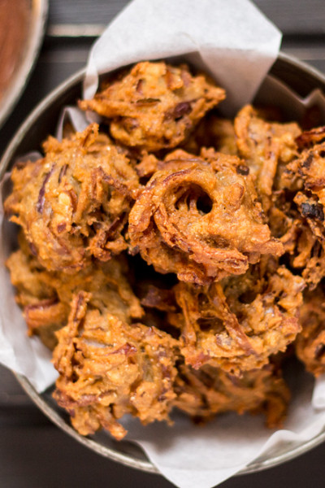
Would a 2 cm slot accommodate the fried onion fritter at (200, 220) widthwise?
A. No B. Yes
A. No
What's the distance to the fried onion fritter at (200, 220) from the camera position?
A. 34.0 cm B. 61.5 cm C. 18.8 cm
A. 34.0 cm
